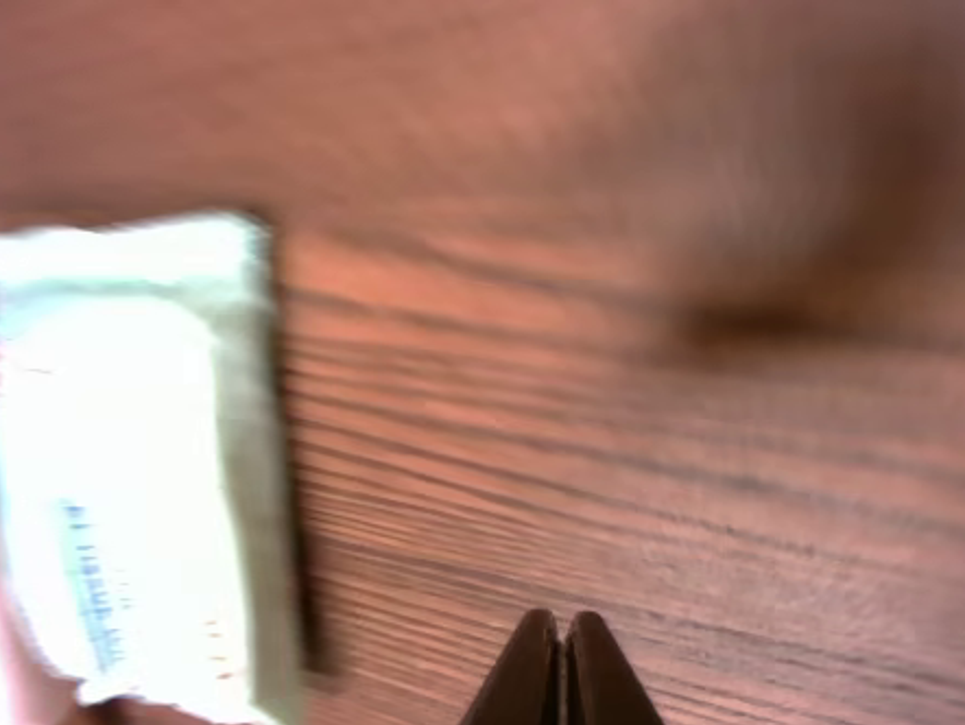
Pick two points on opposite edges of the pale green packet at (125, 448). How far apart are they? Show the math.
True size ≈ 10.8 cm
Opposite edges: (105, 231), (150, 700)
Size in pixels = √((150 − 105)² + (700 − 231)²) = 471 px
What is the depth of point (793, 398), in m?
0.116
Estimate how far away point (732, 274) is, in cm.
11.2
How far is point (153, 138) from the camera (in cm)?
14.5
